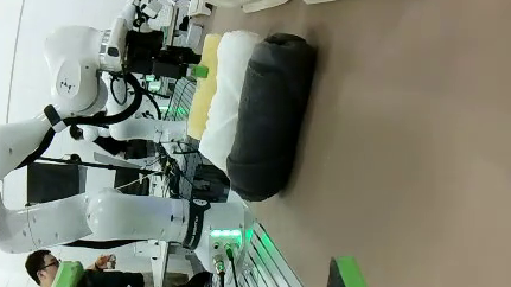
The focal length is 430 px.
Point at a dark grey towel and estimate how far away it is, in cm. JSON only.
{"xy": [281, 65], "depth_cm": 48.6}
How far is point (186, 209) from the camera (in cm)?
105.1
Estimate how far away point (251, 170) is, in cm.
52.2
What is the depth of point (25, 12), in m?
3.826
